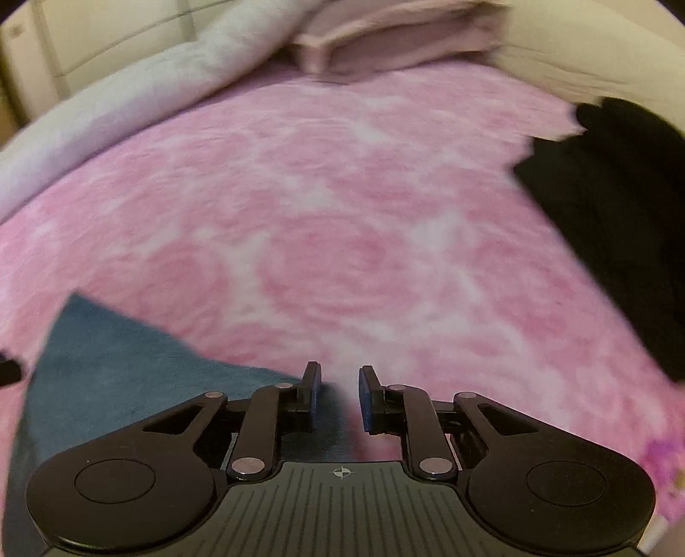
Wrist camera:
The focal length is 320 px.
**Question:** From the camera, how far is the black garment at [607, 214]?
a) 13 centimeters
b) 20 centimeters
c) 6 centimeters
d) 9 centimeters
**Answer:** b) 20 centimeters

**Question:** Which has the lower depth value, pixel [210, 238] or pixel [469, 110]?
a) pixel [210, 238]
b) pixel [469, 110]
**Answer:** a) pixel [210, 238]

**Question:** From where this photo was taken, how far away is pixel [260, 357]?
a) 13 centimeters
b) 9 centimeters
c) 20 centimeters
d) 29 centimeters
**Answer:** c) 20 centimeters

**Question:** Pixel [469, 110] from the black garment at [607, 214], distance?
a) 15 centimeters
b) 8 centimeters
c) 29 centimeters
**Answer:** c) 29 centimeters

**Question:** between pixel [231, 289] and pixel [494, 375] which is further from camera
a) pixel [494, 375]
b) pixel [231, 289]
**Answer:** b) pixel [231, 289]

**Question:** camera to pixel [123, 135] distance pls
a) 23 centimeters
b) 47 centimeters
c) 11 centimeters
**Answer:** b) 47 centimeters

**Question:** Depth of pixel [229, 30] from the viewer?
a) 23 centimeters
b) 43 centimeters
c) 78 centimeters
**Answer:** b) 43 centimeters

